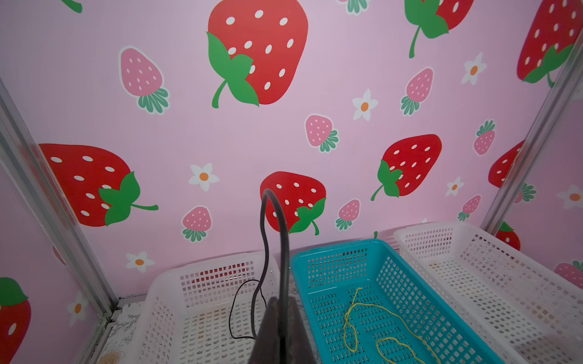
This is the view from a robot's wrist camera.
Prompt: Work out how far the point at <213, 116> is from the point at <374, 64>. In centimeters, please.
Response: 34.9 cm

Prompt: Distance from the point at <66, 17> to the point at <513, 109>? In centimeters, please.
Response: 96.8 cm

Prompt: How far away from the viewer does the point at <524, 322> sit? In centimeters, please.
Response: 45.6 cm

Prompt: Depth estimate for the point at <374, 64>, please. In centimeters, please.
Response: 42.6 cm

